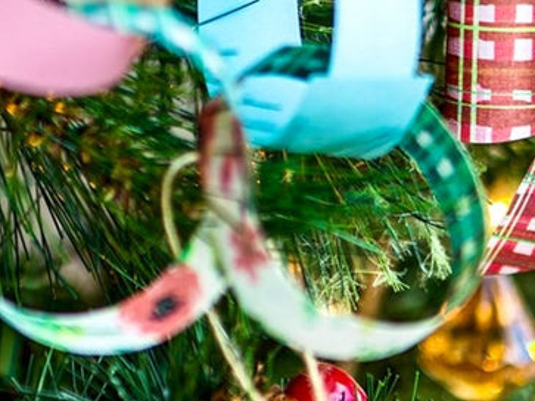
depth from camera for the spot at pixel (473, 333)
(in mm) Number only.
645
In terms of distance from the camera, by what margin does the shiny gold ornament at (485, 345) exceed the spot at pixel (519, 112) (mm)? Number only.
197
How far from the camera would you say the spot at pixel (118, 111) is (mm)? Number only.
420
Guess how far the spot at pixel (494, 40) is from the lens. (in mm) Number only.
442
